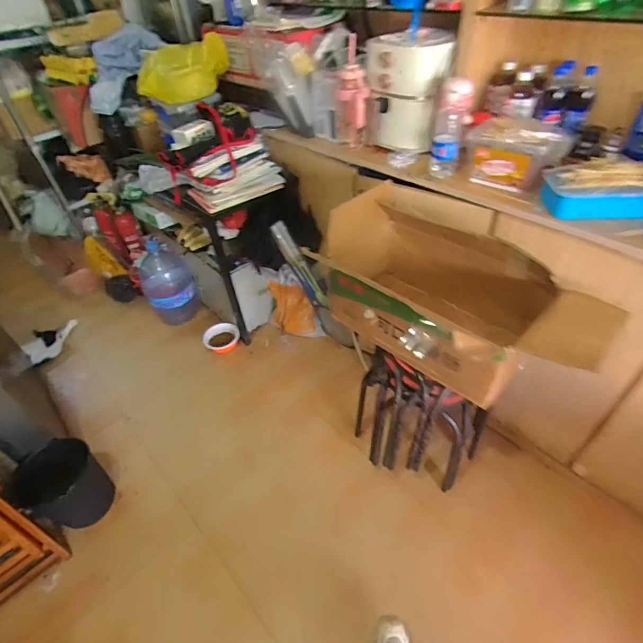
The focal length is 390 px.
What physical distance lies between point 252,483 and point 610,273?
4.018 feet

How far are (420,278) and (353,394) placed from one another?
62.3 cm

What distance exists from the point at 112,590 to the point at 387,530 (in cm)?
87.9

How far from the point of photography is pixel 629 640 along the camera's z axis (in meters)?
1.030

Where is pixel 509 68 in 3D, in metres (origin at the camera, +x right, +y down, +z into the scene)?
(0.542, -0.728, 1.132)

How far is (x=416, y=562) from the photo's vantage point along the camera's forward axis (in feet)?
3.837

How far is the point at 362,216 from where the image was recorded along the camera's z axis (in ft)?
4.100

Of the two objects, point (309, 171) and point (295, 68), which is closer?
point (295, 68)

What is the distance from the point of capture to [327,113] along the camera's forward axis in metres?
1.324

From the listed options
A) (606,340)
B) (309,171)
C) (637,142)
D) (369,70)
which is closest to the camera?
(606,340)

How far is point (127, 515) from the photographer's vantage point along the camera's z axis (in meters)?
1.364

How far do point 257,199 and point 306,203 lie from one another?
0.208m

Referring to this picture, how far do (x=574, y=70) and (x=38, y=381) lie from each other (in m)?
2.155

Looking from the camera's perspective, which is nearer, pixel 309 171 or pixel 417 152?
pixel 417 152

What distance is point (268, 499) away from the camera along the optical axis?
1.321m

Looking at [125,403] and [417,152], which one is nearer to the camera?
[417,152]

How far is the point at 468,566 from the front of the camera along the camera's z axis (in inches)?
45.27

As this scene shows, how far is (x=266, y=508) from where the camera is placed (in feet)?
4.281

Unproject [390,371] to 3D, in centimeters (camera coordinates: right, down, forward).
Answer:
(20.7, 15.0, 119.0)

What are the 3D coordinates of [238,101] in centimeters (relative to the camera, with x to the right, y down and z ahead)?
(-34.7, -91.4, 163.8)

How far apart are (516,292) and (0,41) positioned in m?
2.417

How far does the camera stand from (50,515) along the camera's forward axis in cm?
126.6

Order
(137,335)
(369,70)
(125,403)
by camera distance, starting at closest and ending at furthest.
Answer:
(369,70) → (125,403) → (137,335)
